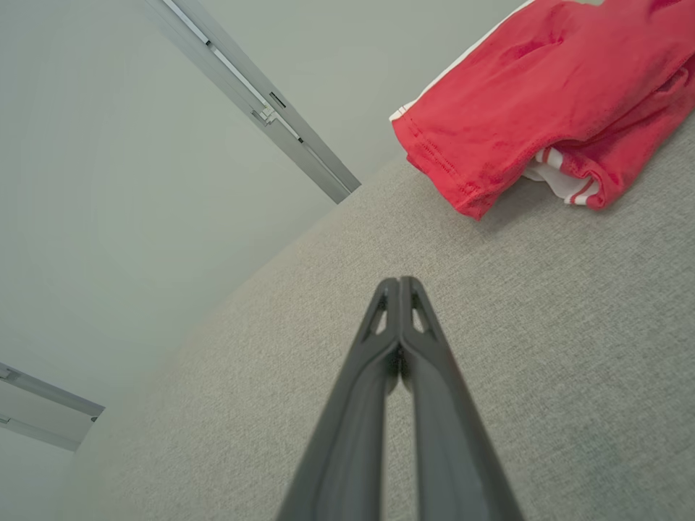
<question>how far is it the garment near column 575, row 93 to the point at column 150, row 490</question>
<answer>460 mm</answer>
<question>Which is closer: the point at column 32, row 161, the garment near column 575, row 93?</question>
<answer>the garment near column 575, row 93</answer>
<question>i need the depth for the point at column 533, row 255</question>
<answer>206 mm</answer>
<question>By how much does the camera's distance to the point at column 131, row 279 exceed its distance to the point at column 484, row 165?</question>
<answer>586 mm</answer>
<question>Could you estimate how far the point at column 496, row 100 is from the camera?</question>
<answer>221 mm</answer>
<question>i need the depth for the point at column 150, row 490</question>
<answer>338 mm</answer>
<question>In the actual world, the point at column 484, row 165 is how far from the point at column 131, row 279?</question>
<answer>805 mm</answer>
